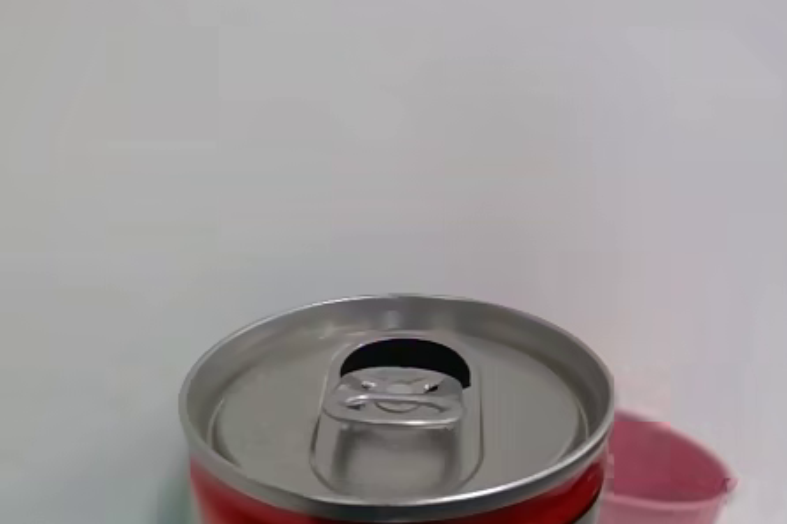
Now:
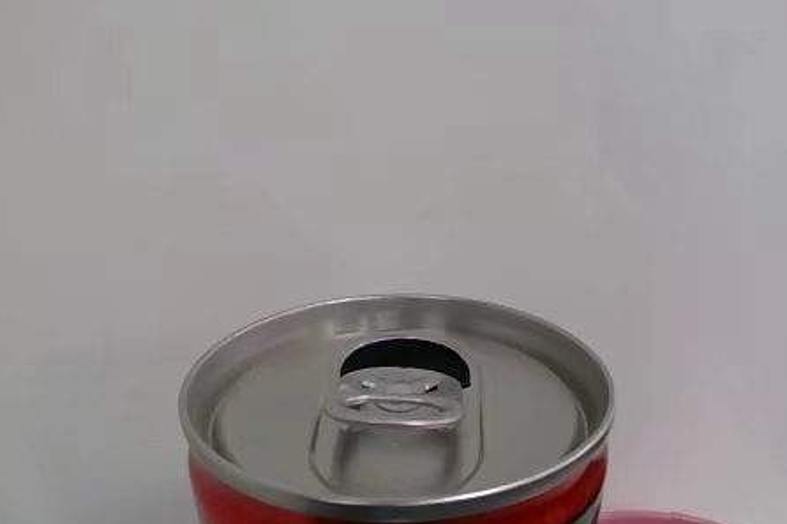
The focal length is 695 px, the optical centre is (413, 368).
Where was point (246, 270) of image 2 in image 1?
[304, 160]
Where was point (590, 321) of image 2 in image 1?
[519, 247]
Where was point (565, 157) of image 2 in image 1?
[497, 134]
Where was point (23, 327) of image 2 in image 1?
[195, 164]
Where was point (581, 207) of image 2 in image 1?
[509, 167]
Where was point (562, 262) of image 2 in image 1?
[496, 200]
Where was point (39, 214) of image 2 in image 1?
[211, 110]
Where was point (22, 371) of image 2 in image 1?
[190, 187]
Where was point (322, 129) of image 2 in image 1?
[350, 92]
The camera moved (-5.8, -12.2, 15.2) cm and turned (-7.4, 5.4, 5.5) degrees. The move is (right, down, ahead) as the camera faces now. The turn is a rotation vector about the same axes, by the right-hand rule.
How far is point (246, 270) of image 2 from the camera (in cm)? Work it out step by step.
Same point in image 1: (304, 160)
Lens distortion: small
Without the rotation = (304, 160) rotated by (7.4, -5.4, -5.5) degrees = (203, 68)
Parallax in y = 68 - 270 = -202 px
Pixels from centre = 68 - 368 = -300 px
Depth = (focal length · move down - pixels from centre · move ahead) / parallax = (695 · (-12.2) - (-300) · 15.2) / (-202) = (-8479 - (-4560)) / (-202) = -3919 / (-202) = 19.4 cm
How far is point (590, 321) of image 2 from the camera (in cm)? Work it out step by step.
Same point in image 1: (519, 247)
Lens distortion: small
Without the rotation = (519, 247) rotated by (7.4, -5.4, -5.5) degrees = (438, 147)
Parallax in y = 147 - 321 = -174 px
Pixels from centre = 147 - 368 = -221 px
Depth = (focal length · move down - pixels from centre · move ahead) / parallax = (695 · (-12.2) - (-221) · 15.2) / (-174) = (-8479 - (-3359.2)) / (-174) = -5119.8 / (-174) = 29.4 cm
